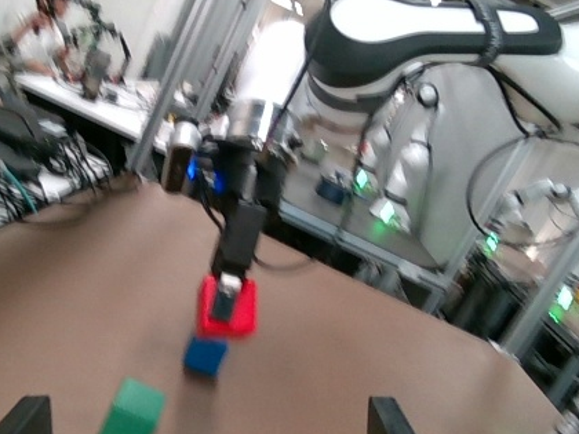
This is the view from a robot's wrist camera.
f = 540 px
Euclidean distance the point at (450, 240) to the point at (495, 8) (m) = 1.835
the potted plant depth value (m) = not in frame
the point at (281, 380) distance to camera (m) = 0.824
